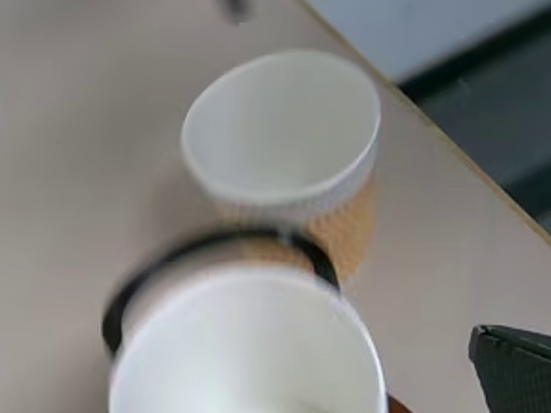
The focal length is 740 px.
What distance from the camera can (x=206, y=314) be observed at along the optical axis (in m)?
0.223

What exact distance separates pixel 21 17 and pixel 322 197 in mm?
309

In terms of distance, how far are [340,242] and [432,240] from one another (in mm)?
54

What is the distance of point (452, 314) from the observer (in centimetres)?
31.8

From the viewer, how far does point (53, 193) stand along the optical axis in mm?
389

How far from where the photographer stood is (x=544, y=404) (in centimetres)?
9.1

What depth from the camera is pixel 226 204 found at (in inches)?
11.02

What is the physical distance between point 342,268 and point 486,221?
66mm

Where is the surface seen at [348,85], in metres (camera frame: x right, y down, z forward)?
(0.027, -0.046, 0.298)

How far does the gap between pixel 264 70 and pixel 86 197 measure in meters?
0.130

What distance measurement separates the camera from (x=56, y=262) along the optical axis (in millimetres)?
360

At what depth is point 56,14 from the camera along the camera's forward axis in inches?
18.98

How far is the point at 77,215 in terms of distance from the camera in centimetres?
37.8

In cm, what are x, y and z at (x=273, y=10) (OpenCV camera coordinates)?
(-0.3, -11.3, 44.7)

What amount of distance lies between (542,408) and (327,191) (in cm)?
18.3

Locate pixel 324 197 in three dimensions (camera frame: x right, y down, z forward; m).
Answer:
(0.017, -0.003, 0.273)

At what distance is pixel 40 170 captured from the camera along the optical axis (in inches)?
15.77
